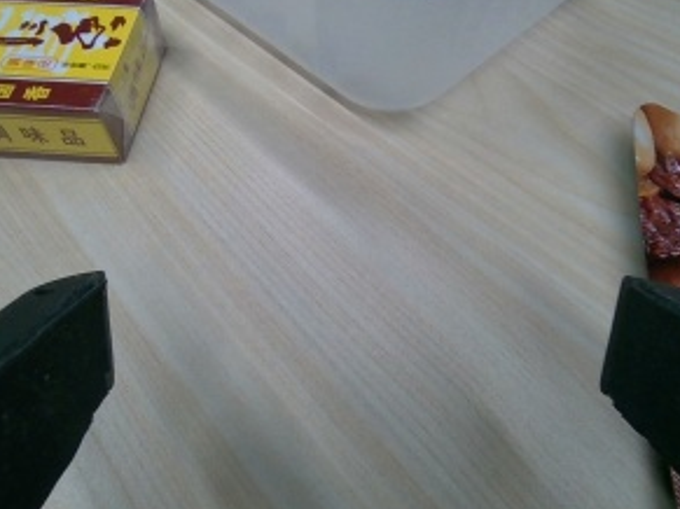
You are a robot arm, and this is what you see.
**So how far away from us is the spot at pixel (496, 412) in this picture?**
123 millimetres

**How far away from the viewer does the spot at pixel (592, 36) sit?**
199 millimetres

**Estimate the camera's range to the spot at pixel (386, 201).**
153 millimetres

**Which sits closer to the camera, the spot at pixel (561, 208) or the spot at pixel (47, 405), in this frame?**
The spot at pixel (47, 405)

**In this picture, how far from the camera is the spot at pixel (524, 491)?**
114 millimetres

